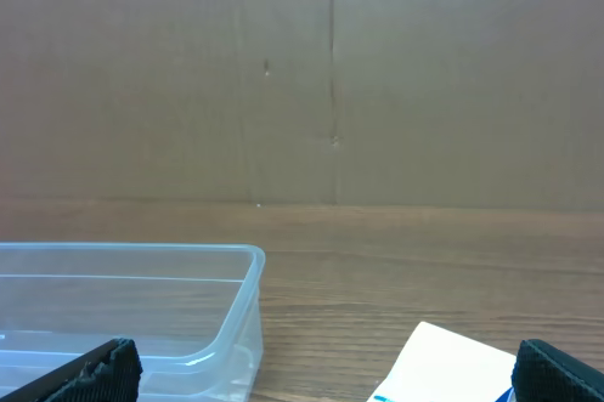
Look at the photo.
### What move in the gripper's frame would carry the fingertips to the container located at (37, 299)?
left 0.282 meters, down 0.163 meters, forward 0.243 meters

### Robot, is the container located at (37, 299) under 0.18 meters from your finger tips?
no

